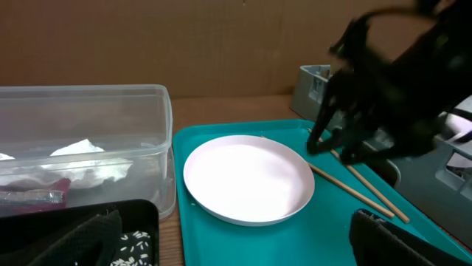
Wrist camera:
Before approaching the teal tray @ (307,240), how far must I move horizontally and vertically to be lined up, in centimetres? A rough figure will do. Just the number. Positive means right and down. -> +8, +16
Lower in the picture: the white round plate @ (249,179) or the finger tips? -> the finger tips
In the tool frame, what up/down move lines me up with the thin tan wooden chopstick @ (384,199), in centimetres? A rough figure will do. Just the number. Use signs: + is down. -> +17
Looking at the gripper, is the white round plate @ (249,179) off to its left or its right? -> right
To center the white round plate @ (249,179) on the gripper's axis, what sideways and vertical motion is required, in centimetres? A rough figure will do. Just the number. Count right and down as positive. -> +2, +15
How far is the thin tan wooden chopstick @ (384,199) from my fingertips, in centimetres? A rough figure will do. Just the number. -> 34
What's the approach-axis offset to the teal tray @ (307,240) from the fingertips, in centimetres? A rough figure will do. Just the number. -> 13
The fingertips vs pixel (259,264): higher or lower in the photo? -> higher
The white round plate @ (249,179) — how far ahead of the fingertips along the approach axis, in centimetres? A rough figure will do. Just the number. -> 22
